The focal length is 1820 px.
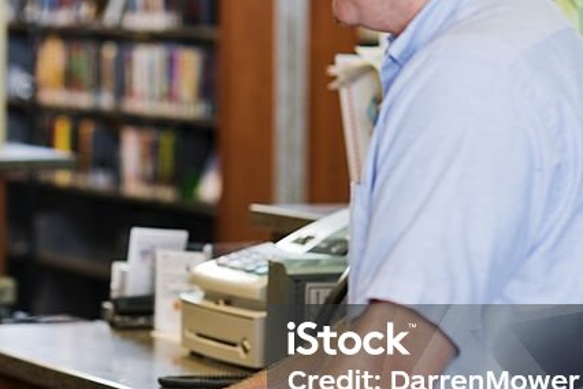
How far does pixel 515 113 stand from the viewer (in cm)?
172

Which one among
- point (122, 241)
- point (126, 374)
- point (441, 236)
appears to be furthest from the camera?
point (122, 241)

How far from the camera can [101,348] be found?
3374 mm

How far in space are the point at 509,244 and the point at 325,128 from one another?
6539mm

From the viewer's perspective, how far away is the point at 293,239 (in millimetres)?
3414

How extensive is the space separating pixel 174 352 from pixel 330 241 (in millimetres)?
353

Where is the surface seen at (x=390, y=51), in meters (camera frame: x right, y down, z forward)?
(0.10, -0.15, 1.88)

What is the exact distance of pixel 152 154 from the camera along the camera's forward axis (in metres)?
8.95

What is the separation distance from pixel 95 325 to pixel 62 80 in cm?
598

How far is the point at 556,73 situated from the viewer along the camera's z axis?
5.77 feet

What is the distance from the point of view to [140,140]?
29.5ft

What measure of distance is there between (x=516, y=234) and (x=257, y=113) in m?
6.50

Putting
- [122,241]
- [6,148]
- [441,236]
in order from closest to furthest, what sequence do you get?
[441,236] → [6,148] → [122,241]

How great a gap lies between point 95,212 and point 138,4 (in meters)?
1.14

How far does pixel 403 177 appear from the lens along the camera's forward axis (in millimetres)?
1723

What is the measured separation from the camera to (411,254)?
170 centimetres

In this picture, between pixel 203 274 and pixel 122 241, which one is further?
pixel 122 241

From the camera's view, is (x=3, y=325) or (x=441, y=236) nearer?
(x=441, y=236)

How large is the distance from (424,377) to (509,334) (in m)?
0.12

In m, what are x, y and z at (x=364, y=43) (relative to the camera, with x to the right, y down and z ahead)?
(0.34, -0.70, 8.53)

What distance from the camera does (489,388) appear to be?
1816 mm

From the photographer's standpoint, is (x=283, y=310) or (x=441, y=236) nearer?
(x=441, y=236)

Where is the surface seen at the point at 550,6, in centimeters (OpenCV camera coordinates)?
(26, -19, 187)
